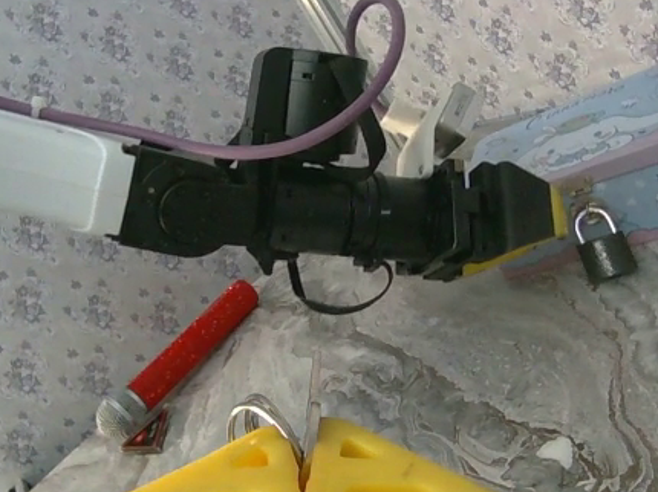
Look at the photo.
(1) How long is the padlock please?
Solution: 53 millimeters
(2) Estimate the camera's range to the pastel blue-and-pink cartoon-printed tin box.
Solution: 395 millimeters
